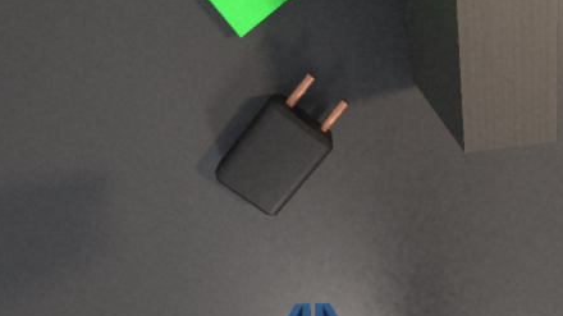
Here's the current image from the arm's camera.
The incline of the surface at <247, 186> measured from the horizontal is 0 degrees.
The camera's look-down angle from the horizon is 67 degrees.
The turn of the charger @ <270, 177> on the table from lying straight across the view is 53 degrees.
